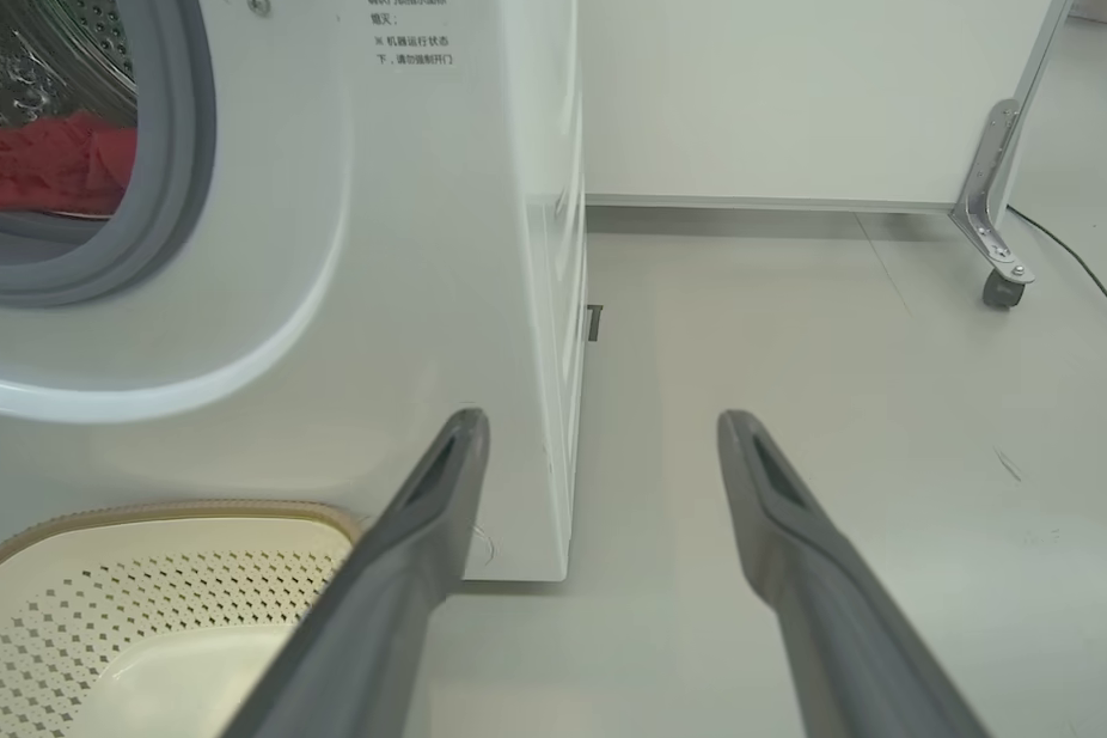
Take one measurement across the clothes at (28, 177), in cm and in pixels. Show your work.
Real span: about 5.2 cm
Edges: (26, 211), (33, 121)
Span in pixels = sqrt((33 - 26)^2 + (211 - 121)^2) = 90 px
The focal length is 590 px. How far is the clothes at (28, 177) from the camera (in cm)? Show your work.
Depth = focal length * real span / span in pixels = 590 * 5.2 / 90 = 34.1 cm
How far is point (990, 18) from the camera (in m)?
0.686
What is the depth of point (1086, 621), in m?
0.462
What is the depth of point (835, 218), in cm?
97.3
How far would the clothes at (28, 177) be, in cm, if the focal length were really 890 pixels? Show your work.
Depth = focal length * real span / span in pixels = 890 * 5.2 / 90 = 51.4 cm
